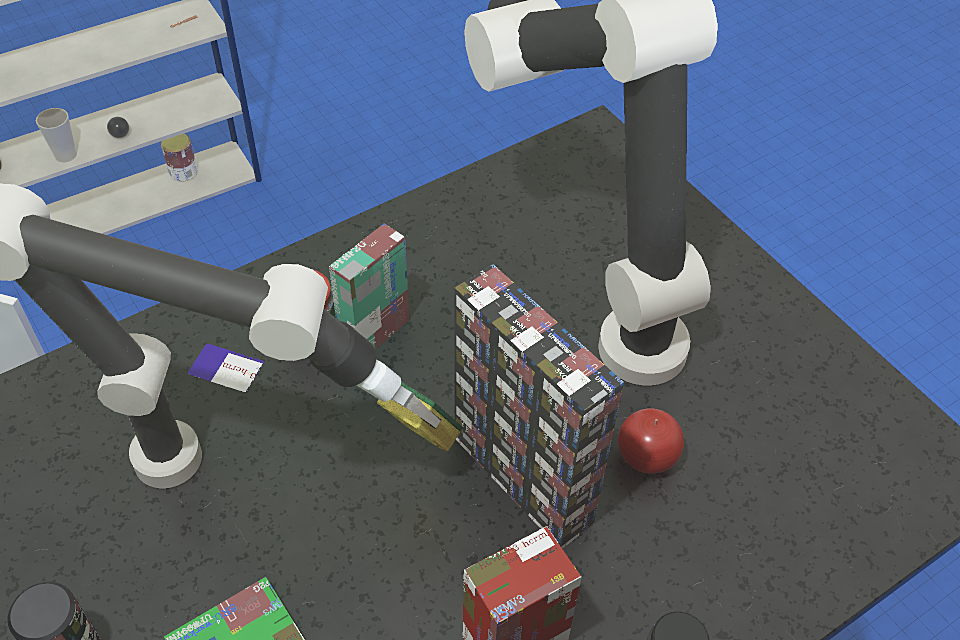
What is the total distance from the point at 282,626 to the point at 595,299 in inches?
24.48

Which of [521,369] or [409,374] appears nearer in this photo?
[521,369]

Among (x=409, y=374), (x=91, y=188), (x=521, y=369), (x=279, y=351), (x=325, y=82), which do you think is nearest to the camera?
(x=279, y=351)

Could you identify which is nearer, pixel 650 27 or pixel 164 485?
pixel 650 27

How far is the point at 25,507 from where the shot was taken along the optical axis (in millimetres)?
1296

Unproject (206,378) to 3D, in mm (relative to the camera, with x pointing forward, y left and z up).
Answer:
(1418, 359, -77)

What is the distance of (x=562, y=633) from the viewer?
116.8cm

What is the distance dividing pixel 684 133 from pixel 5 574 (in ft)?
3.03

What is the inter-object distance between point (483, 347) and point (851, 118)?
2.23 m

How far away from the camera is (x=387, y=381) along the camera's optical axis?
110.6 centimetres

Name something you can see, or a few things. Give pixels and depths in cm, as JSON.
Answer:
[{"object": "box", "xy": [372, 285], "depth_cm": 135.7}, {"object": "card", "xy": [226, 367], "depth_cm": 143.0}]

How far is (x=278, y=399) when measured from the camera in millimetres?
1401

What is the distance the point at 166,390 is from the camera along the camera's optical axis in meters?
1.41

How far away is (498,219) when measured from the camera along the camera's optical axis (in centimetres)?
161.0

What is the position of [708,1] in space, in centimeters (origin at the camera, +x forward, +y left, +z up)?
(113.1, -23.9, 33.4)

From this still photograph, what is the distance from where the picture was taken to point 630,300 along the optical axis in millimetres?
1322

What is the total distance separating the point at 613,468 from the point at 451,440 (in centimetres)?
23.0

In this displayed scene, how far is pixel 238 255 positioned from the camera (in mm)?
2669
